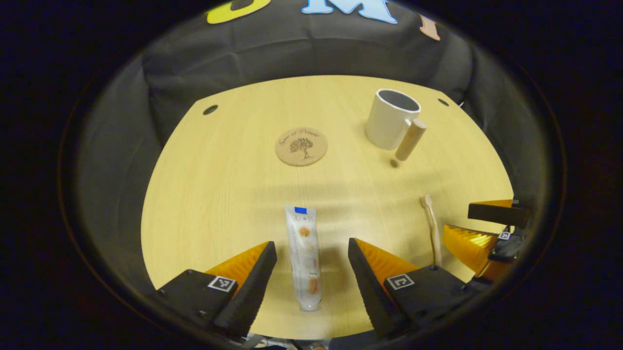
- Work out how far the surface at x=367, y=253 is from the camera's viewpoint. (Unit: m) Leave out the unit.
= 0.113
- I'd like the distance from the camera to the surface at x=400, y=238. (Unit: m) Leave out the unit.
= 0.198
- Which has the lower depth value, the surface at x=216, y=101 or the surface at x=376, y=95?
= surface at x=376, y=95
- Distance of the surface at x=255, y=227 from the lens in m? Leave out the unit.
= 0.214
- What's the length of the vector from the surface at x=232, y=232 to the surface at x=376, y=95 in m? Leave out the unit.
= 0.352
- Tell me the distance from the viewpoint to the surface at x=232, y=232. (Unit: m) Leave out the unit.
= 0.208
